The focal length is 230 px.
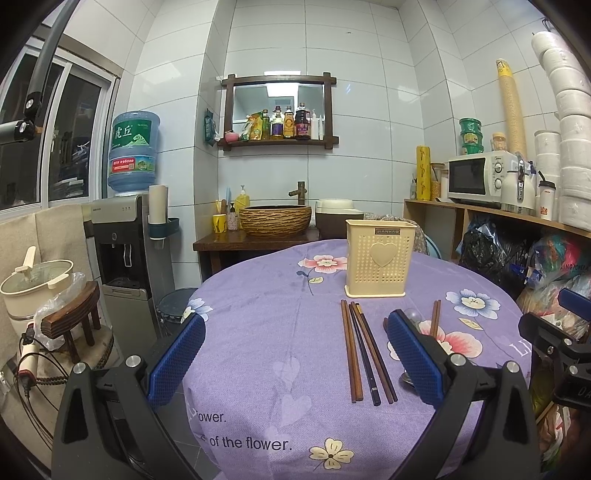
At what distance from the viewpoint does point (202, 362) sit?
0.855 feet

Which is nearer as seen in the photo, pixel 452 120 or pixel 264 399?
pixel 264 399

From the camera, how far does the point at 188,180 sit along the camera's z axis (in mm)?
1003

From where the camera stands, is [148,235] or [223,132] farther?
[223,132]

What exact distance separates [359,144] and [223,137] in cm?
89.5

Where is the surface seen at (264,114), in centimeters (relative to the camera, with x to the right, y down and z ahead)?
(-20.0, -83.8, 124.1)

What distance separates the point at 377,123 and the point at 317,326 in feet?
4.92

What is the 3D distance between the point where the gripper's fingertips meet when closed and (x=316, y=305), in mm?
312

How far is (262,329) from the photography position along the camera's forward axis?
0.35 metres

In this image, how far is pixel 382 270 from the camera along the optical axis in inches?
17.27

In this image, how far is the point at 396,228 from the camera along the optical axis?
41.1 centimetres

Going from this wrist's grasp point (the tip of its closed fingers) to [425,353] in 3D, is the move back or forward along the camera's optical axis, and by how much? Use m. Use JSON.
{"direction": "back", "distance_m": 0.060}

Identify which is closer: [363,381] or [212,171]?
[363,381]

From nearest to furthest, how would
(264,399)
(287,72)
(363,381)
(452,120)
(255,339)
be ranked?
(264,399) < (363,381) < (255,339) < (452,120) < (287,72)

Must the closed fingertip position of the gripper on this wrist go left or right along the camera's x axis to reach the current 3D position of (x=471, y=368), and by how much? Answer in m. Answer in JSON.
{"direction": "right", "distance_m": 0.062}

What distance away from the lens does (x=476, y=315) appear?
331mm

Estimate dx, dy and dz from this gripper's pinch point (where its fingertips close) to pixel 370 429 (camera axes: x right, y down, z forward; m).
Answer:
(0.074, 0.145, 0.032)

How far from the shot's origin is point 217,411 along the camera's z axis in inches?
7.36

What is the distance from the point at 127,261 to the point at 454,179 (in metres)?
1.72

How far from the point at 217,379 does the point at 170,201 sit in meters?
1.04

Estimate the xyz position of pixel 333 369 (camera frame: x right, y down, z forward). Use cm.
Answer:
(4.7, 15.5, 25.9)

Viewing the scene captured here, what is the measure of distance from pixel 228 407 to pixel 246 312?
21.0cm

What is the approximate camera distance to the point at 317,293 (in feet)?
1.57

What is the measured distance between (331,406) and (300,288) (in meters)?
0.32

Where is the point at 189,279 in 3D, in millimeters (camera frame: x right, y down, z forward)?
(-574, 170, 1119)

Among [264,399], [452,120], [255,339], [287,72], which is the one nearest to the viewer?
[264,399]

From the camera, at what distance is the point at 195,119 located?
3.053ft
